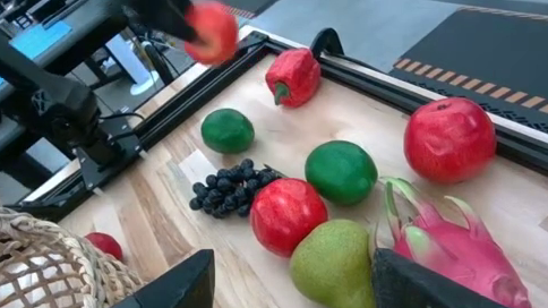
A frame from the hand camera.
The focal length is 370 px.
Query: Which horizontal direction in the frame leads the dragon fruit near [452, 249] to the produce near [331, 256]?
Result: Left.
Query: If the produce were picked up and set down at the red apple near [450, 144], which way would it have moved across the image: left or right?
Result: Right.
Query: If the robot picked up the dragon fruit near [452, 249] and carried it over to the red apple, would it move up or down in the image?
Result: Up.
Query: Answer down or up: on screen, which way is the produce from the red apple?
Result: Down.
